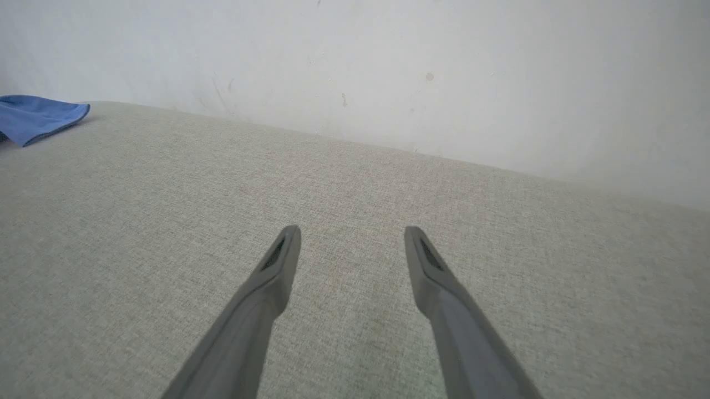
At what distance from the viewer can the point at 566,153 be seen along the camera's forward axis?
351 mm

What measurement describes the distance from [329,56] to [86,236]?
1.145ft

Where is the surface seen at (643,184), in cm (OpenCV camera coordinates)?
(37.5, -1.8, 33.5)

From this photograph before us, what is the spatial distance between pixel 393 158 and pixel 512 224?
5.18 inches

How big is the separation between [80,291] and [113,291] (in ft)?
0.067

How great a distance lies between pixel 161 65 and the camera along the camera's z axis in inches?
21.39

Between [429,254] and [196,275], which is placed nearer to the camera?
[429,254]

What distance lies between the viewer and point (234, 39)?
438 millimetres

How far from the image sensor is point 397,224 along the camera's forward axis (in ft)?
0.638

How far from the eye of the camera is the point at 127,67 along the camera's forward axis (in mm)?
589

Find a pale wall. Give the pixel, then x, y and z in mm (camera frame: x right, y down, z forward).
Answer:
[388,67], at (49, -180, 372)

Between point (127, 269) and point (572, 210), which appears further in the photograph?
point (572, 210)

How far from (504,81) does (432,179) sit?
185 mm

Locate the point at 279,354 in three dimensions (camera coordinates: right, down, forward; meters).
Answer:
(-0.034, 0.072, 0.125)

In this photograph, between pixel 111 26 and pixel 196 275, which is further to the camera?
pixel 111 26

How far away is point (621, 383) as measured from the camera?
0.117 meters

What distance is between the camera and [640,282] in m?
0.160

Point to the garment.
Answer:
(35, 117)

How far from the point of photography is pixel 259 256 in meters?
0.168
